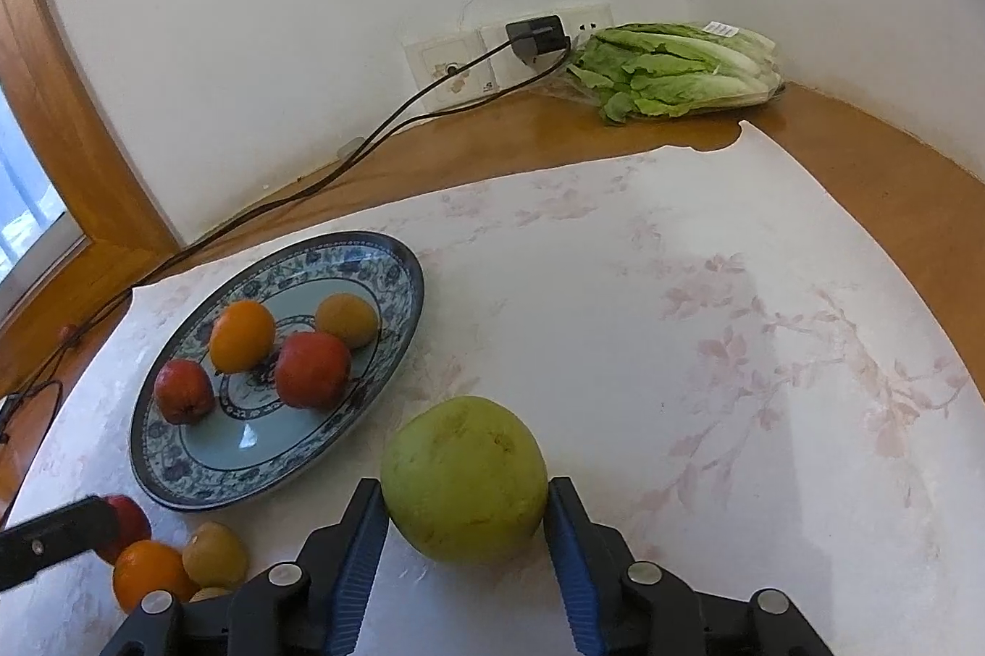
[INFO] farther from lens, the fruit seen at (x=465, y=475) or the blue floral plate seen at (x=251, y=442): the blue floral plate
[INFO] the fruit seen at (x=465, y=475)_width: 4.1 centimetres
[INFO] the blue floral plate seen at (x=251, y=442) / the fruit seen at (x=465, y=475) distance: 12.1 centimetres
